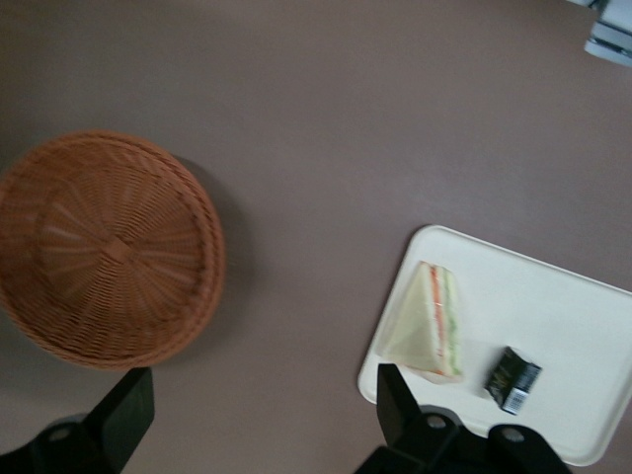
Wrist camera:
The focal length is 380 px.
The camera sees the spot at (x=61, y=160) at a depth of 0.46m.
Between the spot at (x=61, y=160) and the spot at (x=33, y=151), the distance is 0.03m.
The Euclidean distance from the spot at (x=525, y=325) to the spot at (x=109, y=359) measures 0.56m.
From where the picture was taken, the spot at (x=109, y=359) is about 0.48m away.
